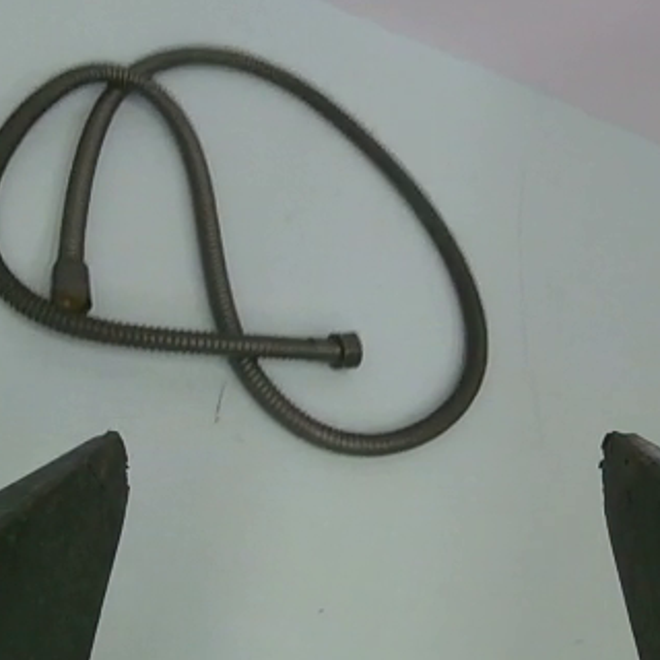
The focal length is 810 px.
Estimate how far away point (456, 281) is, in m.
0.549
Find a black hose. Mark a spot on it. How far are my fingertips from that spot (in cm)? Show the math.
Where the fingertips would meet: at (362, 453), depth ≈ 14.9 cm
Black hose: at (64, 310), depth ≈ 41.9 cm
Ahead = object depth - fingertip depth = 41.9 - 14.9 = 27.0 cm
Right of the fingertips ≈ -15.8 cm
Down from the fingertips ≈ -4.2 cm
Straight-line distance = sqrt(ahead^2 + right^2 + down^2) = sqrt(27.0^2 + (-15.8)^2 + (-4.2)^2) = 31.6 cm
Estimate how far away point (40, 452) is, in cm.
39.5
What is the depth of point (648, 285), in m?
0.623
